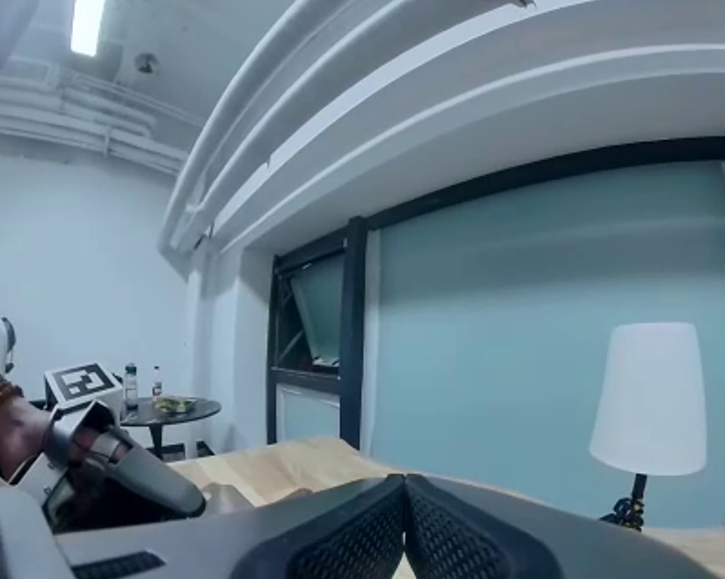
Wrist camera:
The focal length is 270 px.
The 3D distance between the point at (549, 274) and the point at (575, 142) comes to 47 centimeters.
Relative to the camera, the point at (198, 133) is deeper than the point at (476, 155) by 150 centimeters.
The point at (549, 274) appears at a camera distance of 82 centimeters.
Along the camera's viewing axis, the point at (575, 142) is 72 centimeters out.
